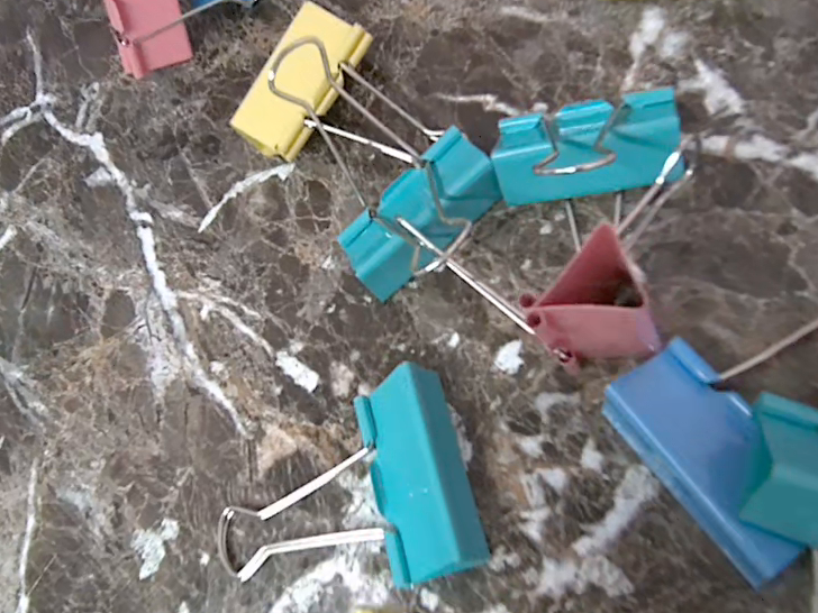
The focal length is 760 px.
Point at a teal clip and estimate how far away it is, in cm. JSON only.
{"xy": [594, 146], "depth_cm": 21.3}
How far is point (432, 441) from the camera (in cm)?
20.0
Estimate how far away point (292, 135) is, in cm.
25.5
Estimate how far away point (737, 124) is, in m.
0.214
